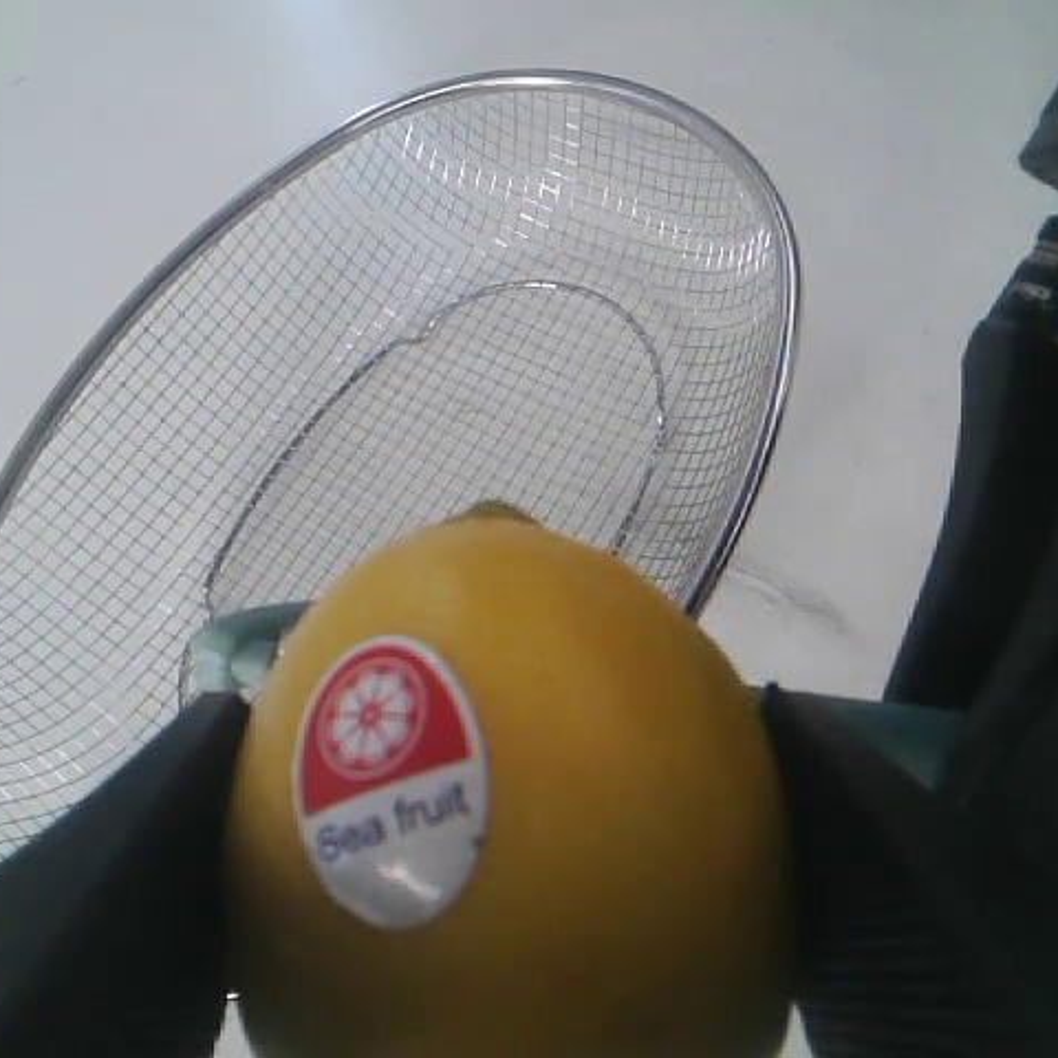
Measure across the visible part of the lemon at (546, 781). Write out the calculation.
True span ≈ 5.0 cm
Edge pixels: (236, 781), (776, 781)
Apparent span = 776 − 236 = 540 px
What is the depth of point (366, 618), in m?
0.10
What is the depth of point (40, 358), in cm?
44.9
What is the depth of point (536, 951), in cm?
8.4
